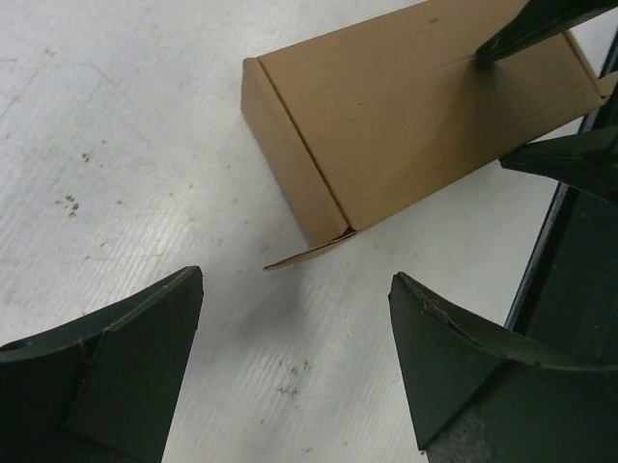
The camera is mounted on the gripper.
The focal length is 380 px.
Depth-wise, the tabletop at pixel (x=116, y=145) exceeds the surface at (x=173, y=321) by 8.0 cm.
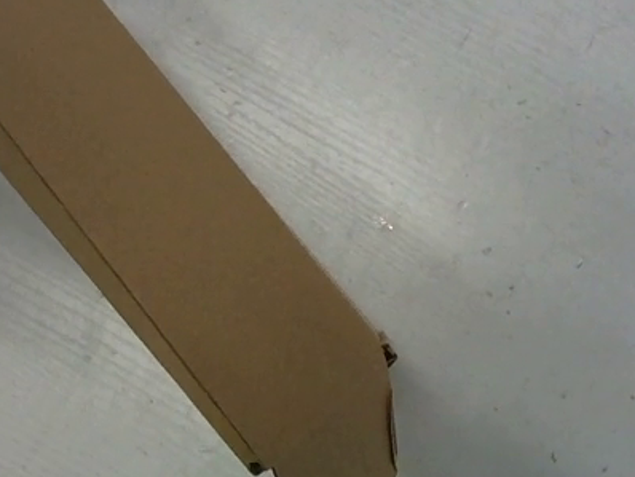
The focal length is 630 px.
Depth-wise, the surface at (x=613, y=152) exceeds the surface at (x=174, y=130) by 8.8 cm.
